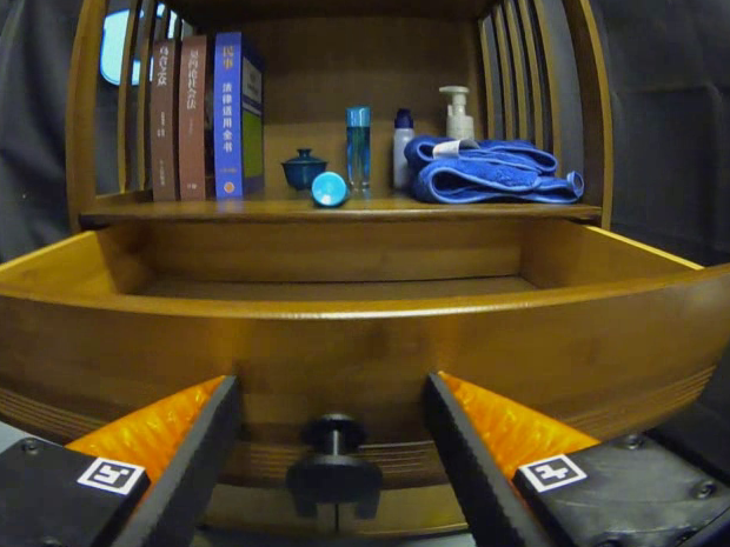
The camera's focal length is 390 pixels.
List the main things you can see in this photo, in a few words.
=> Wooden shelf, open drawer, books, bottles, lidded cup, blue cloth, gripper
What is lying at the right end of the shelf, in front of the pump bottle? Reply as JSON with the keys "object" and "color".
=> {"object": "folded towel", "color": "blue"}
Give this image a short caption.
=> Robot gripper at an open wooden drawer
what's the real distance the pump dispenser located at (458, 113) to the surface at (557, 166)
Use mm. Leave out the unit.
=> 221
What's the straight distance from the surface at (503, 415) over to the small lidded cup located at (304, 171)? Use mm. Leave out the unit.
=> 501
